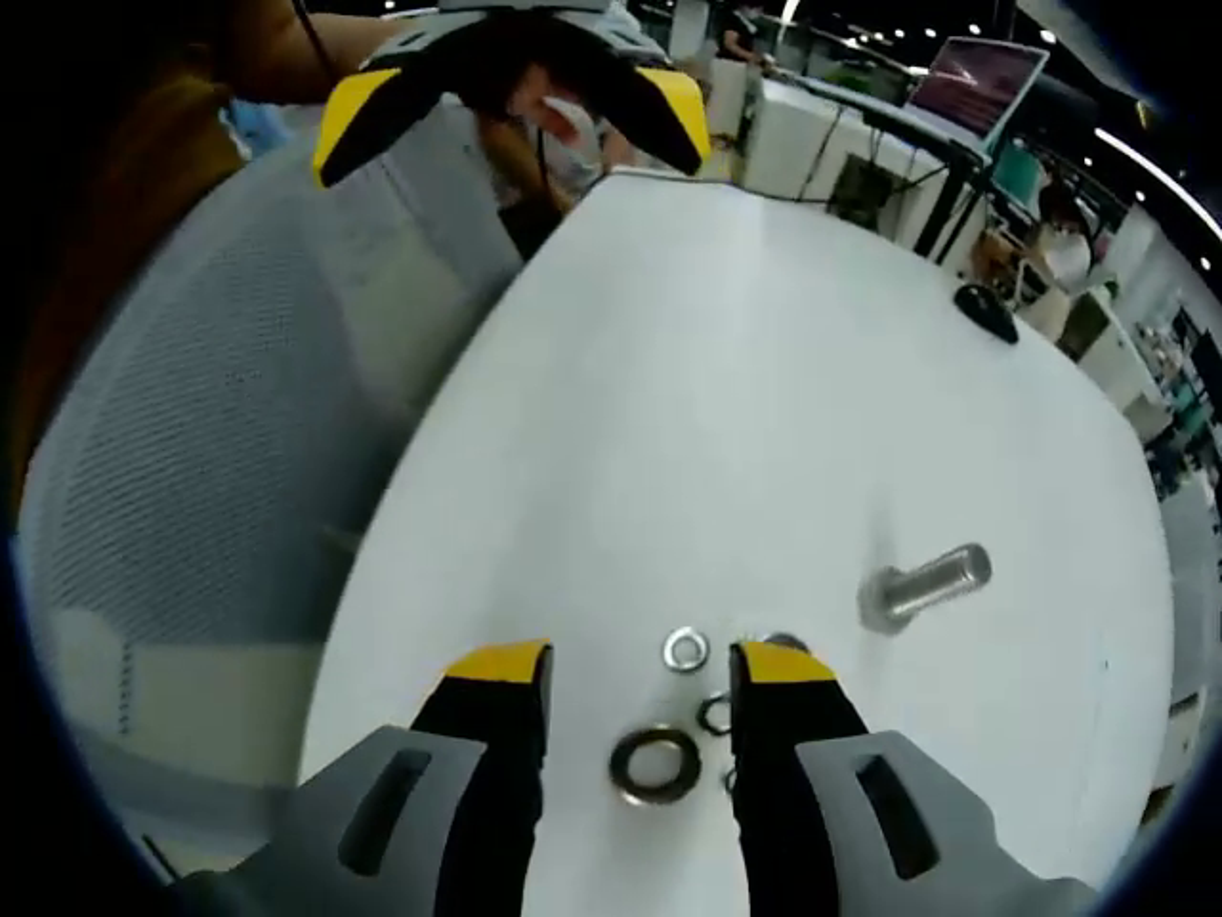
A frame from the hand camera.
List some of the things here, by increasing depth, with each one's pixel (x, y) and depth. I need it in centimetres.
- metal ring: [690, 772], 12.4 cm
- silver metal bolt: [890, 597], 14.6 cm

